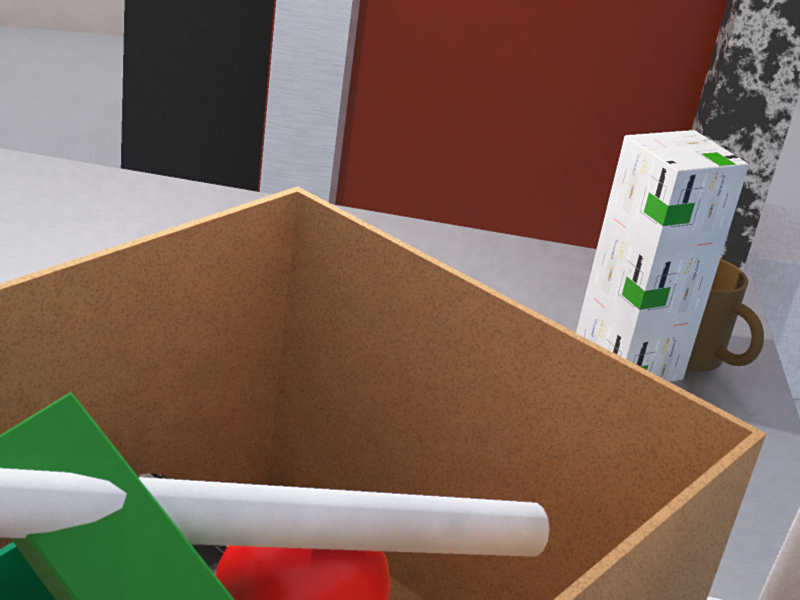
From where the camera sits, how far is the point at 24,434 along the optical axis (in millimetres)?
450

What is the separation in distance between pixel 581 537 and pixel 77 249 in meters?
0.584

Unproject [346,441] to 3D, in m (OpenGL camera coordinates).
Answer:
(-0.032, -0.086, -0.725)

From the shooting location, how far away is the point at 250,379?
729mm

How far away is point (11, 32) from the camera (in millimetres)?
3523

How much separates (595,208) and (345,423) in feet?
4.704

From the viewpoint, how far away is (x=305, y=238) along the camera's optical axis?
694mm

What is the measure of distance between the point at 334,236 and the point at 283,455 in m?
0.170

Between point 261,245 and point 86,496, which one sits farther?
point 261,245

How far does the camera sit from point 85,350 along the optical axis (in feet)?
2.006

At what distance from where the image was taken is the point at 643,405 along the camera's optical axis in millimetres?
571

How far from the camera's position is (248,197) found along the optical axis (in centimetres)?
117.3

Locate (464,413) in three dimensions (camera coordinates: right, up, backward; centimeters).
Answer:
(3.5, -6.2, -65.2)

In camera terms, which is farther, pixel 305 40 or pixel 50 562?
pixel 305 40

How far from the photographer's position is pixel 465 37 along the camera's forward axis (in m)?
1.961

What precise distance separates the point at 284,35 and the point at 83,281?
133.9cm

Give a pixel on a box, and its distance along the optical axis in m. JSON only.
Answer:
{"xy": [660, 248], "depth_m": 0.895}

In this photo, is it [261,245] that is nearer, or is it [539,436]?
[539,436]
